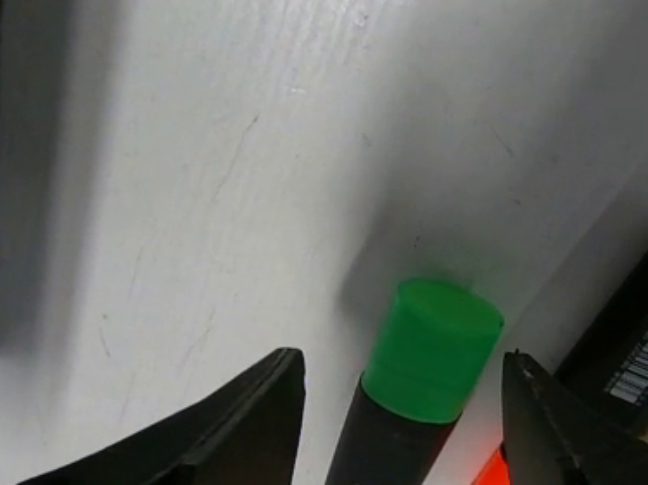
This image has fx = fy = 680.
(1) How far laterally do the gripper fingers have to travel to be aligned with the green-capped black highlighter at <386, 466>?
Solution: Probably 0.5 cm to the left.
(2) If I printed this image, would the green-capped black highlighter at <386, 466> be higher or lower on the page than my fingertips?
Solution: The green-capped black highlighter at <386, 466> is lower in the image.
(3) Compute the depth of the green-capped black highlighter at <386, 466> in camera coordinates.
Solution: About 18.2 cm from the camera.
